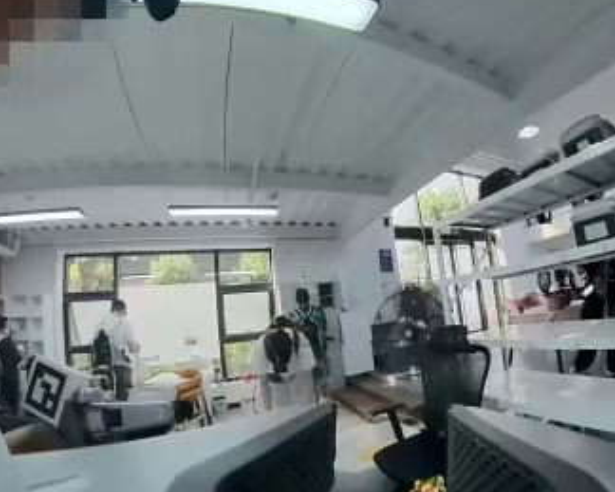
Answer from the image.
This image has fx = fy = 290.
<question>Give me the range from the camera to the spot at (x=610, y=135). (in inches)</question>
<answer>33.1 in</answer>
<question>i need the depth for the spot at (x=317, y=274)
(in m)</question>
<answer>4.871 m</answer>
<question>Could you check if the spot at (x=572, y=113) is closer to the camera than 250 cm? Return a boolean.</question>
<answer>False</answer>
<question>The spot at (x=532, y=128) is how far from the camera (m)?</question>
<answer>5.236 m</answer>
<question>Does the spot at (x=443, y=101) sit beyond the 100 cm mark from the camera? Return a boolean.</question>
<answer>True</answer>
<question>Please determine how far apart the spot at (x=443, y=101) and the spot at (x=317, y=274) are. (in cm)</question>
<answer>341.9 cm</answer>
